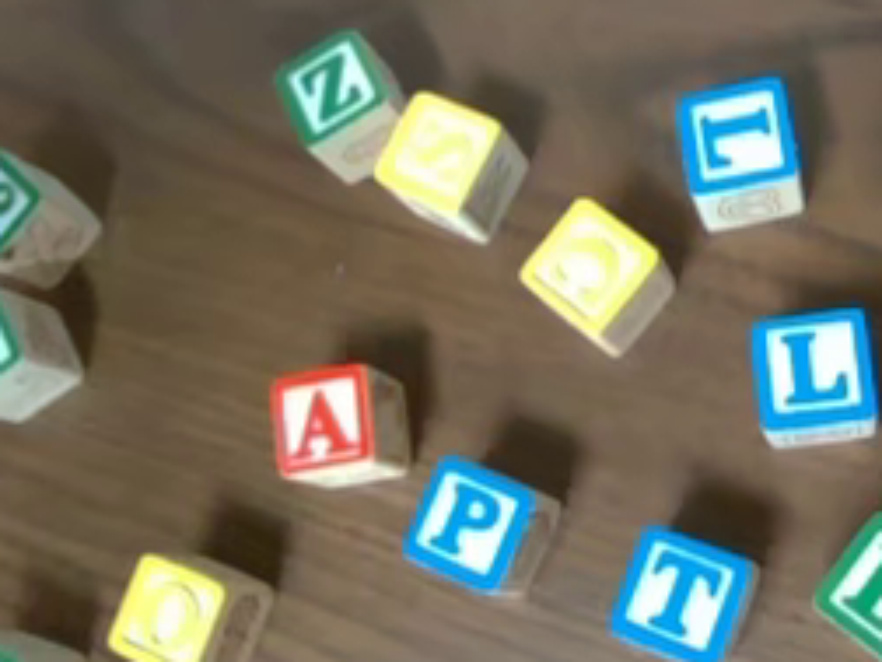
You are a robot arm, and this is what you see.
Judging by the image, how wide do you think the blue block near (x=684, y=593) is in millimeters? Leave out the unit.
32
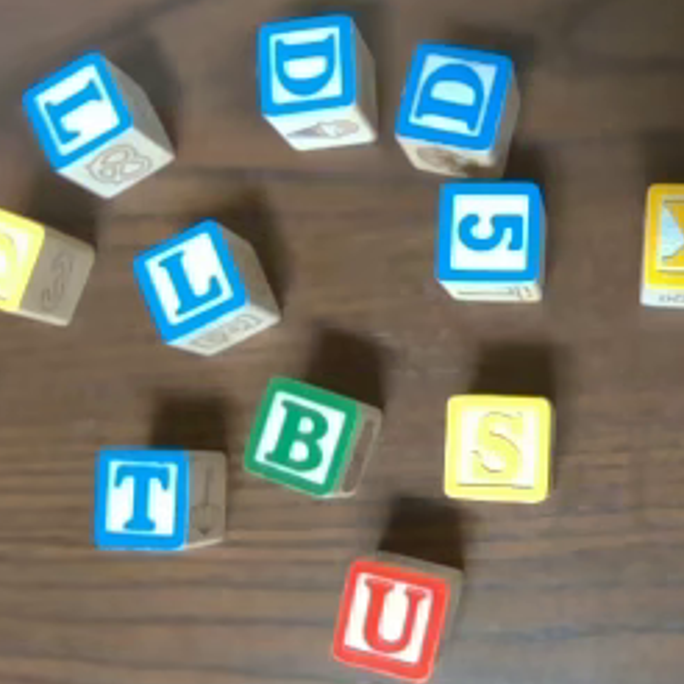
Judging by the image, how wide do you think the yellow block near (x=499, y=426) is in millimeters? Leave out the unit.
29
